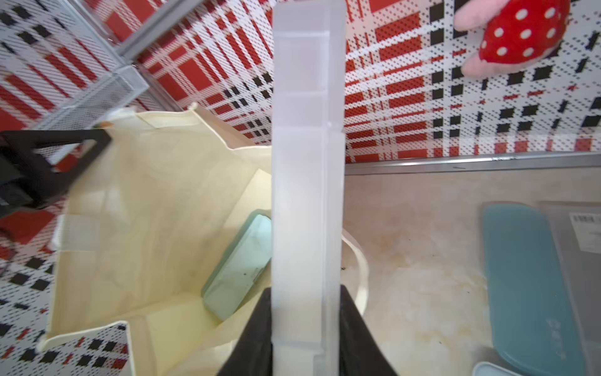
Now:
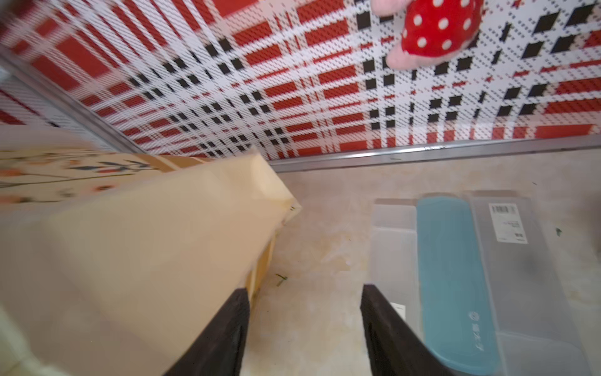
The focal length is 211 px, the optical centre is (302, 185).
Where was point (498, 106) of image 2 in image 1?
[583, 116]
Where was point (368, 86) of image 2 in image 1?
[434, 96]
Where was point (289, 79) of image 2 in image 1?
[358, 90]
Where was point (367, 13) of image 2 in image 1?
[441, 30]
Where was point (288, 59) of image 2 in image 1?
[360, 72]
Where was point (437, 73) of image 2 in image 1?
[510, 83]
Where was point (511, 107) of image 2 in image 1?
[599, 117]
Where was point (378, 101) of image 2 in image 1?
[443, 110]
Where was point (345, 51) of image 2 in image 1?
[415, 64]
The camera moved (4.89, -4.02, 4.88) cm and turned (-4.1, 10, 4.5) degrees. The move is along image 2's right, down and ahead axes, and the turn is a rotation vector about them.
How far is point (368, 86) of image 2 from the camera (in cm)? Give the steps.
Match in image 1: (434, 96)
Lens distortion: small, but non-square pixels can throw off triangulation
Depth: about 38.2 cm
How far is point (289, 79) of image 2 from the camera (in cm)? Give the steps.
Match in image 1: (358, 90)
Lens distortion: small, but non-square pixels can throw off triangulation
Depth: about 39.5 cm
